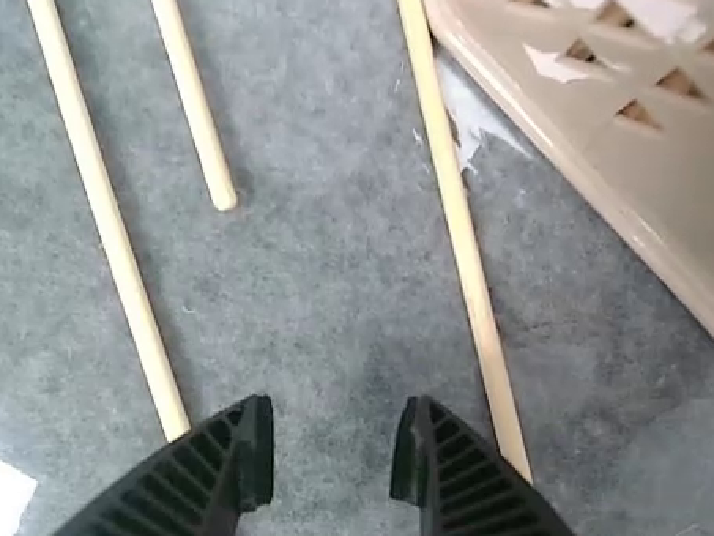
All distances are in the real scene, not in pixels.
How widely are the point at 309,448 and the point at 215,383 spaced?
1.08 inches

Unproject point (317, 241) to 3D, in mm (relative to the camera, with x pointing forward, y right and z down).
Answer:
(173, -10, -6)

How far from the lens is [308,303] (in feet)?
0.563

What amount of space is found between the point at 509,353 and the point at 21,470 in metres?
0.119

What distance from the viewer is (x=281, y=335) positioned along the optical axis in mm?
170

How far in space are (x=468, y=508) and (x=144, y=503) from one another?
0.150 ft

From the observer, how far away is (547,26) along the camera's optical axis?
5.77 inches

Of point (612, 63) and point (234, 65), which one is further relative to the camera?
point (234, 65)

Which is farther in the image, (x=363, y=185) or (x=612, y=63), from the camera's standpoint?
(x=363, y=185)

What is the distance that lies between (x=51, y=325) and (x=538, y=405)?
0.118 metres

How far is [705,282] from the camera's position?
17.0cm

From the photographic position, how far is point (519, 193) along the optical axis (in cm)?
17.8

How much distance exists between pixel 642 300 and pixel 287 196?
0.297 ft

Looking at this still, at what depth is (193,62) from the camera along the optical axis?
0.574 ft

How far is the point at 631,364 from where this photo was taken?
175mm

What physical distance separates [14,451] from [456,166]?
0.410ft

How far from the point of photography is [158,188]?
0.565 feet

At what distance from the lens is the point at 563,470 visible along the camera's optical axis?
0.171 m

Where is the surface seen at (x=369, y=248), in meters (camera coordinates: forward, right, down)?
(0.174, 0.003, -0.005)

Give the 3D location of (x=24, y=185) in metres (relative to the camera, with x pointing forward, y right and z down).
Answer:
(0.170, -0.080, -0.020)

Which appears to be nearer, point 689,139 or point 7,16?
point 689,139
